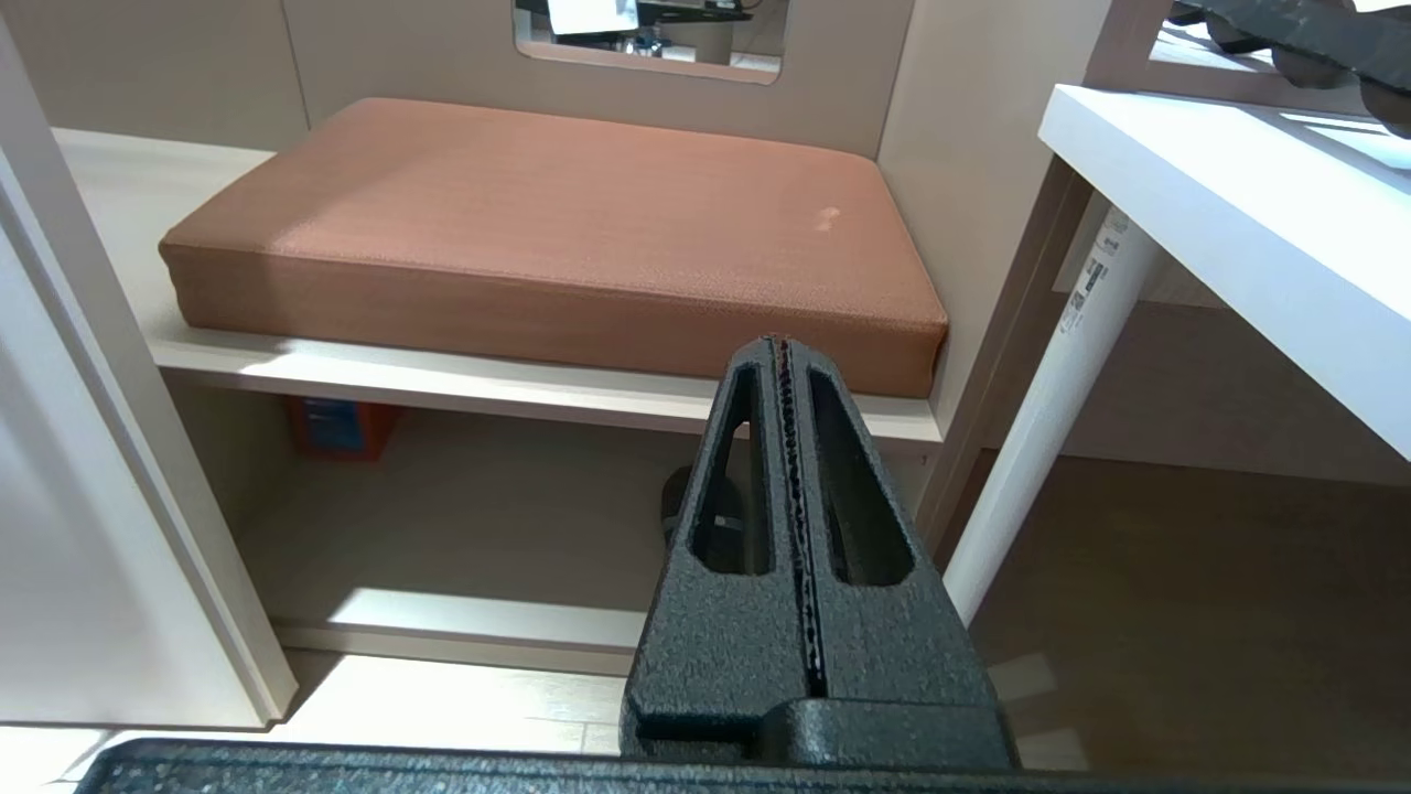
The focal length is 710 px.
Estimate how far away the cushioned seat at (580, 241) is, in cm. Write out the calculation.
Physical span ~ 64.7 cm
Edges: (205, 203), (927, 277)
Span in the image = sqrt((927 - 205)**2 + (277 - 203)**2) = 726 px
Distance = focal length * physical span / span in the image = 710 * 64.7 / 726 = 63.3 cm
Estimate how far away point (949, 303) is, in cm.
61.7
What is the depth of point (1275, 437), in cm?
126.8
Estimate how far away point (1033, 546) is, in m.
1.056
